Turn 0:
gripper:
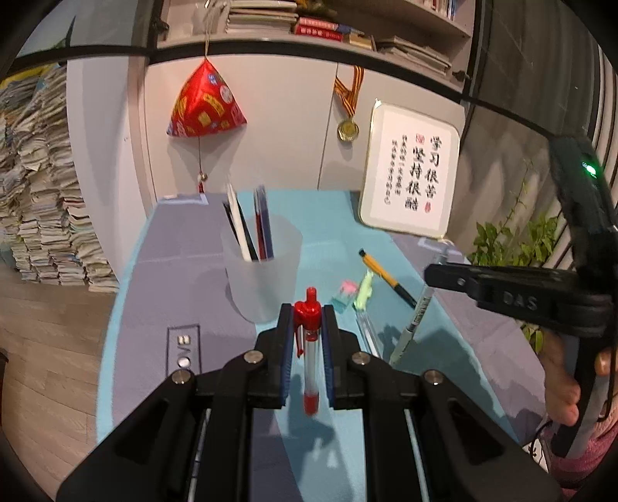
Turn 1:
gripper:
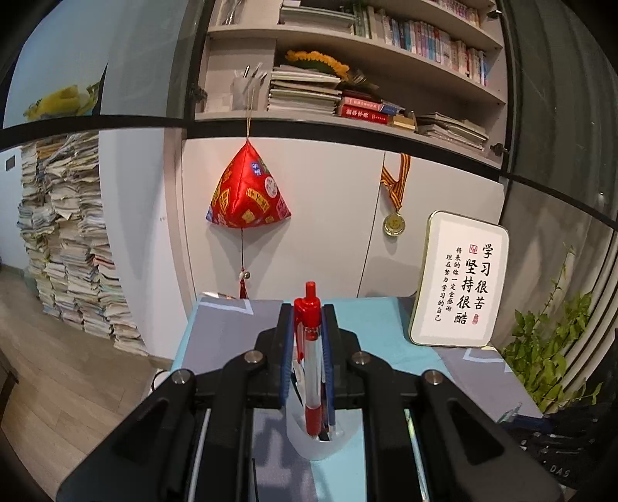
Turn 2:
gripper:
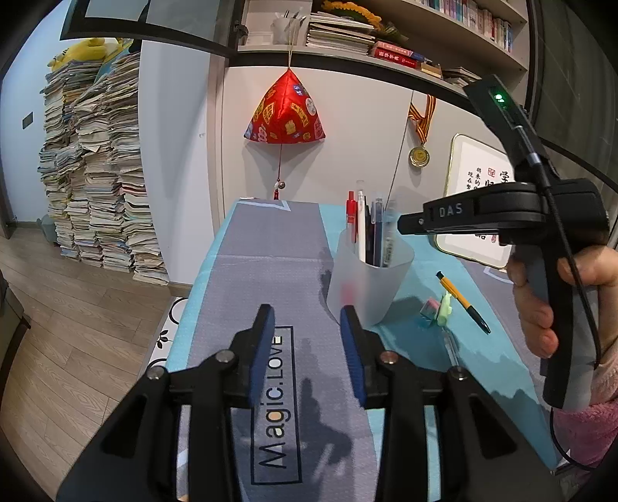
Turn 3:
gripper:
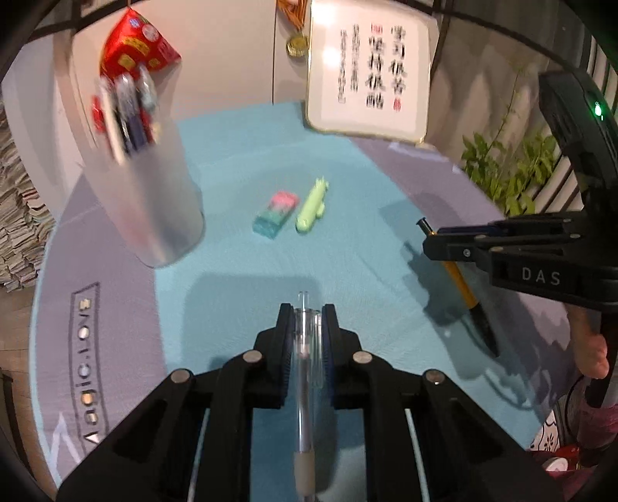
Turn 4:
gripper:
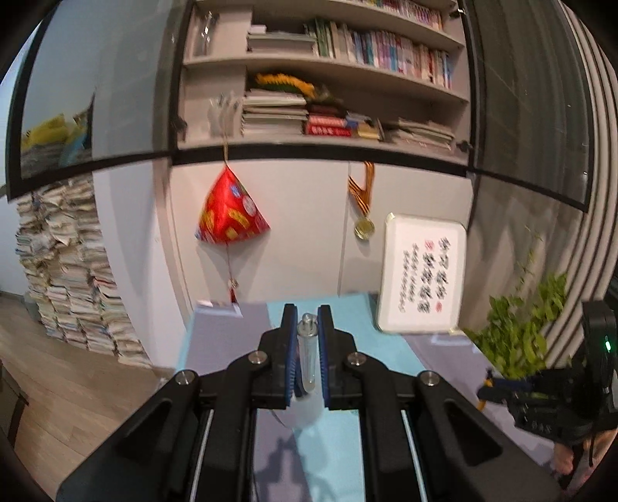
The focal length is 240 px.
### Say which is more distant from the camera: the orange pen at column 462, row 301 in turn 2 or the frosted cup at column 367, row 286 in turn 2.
the orange pen

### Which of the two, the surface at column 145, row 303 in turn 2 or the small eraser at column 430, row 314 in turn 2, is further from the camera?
the surface at column 145, row 303 in turn 2

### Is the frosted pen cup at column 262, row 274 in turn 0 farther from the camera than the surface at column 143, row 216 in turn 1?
no

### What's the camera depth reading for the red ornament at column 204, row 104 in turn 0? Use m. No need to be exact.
approximately 0.38 m

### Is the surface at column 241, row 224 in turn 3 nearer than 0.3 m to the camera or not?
yes

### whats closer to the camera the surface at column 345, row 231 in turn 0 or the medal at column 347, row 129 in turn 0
the surface at column 345, row 231 in turn 0

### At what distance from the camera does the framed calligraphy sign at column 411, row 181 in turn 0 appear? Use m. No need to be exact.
approximately 0.40 m

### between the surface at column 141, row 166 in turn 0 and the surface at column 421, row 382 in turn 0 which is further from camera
the surface at column 141, row 166 in turn 0

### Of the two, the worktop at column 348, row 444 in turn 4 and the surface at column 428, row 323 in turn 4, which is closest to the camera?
the worktop at column 348, row 444 in turn 4

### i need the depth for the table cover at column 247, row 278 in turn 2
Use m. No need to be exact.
approximately 0.29 m

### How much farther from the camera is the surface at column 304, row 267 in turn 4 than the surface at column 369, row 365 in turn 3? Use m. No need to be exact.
0.68 m

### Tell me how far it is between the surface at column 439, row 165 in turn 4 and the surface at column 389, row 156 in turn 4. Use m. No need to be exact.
approximately 0.22 m

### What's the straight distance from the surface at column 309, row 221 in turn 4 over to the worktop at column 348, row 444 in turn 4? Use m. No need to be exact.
approximately 0.58 m

